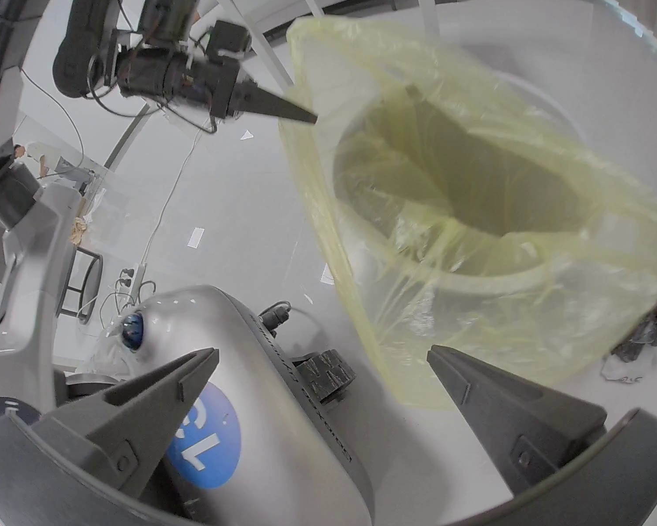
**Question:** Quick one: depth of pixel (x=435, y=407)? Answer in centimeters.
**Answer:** About 29.6 cm.

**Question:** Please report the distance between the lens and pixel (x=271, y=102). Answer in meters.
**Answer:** About 0.159 m.

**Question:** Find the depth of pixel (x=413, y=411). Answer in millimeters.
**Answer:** About 308 mm.

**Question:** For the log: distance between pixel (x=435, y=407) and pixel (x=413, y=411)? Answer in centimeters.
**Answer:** About 3.4 cm.

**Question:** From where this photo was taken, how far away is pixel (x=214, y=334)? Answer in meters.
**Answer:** About 0.198 m.

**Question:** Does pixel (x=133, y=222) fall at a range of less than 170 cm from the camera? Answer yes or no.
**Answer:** Yes.

